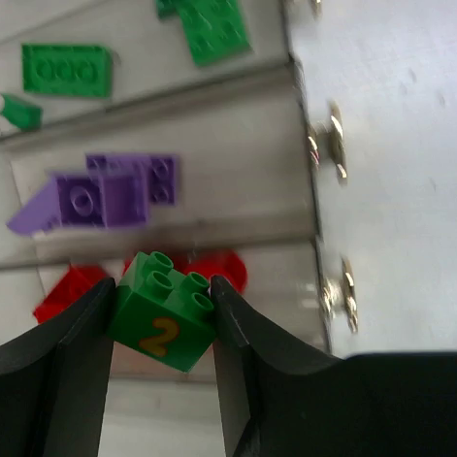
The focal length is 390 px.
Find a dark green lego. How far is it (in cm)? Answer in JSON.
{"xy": [212, 23], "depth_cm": 21.1}
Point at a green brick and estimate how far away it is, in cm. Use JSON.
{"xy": [163, 314], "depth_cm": 12.3}
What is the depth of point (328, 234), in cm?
23.7
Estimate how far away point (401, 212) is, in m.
0.220
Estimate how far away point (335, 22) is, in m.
0.206
